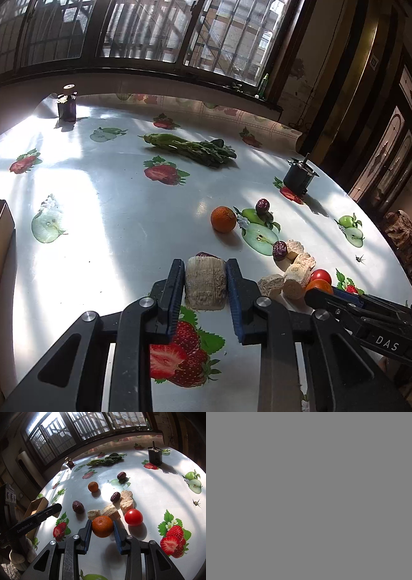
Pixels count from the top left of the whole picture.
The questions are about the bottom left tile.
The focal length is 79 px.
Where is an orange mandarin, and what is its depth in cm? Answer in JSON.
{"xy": [102, 526], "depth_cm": 9.9}
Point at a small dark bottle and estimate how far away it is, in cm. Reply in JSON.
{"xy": [70, 462], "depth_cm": 57.7}
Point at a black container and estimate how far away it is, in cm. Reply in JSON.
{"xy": [154, 455], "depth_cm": 20.0}
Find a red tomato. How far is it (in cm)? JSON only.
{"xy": [133, 517], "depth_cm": 11.7}
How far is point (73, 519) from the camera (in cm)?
19.5
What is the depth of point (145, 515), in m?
0.133
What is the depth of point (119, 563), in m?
0.096
